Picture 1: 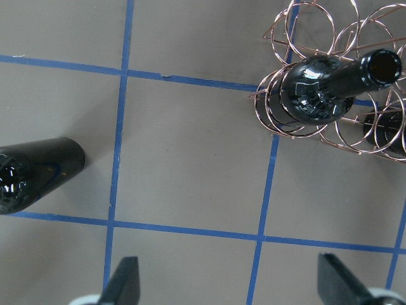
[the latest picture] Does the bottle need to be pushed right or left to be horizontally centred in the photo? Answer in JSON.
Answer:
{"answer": "left"}
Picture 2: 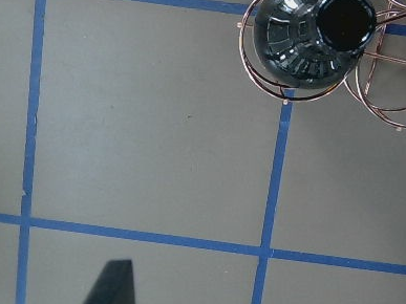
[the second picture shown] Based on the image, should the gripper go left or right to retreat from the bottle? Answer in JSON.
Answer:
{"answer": "left"}
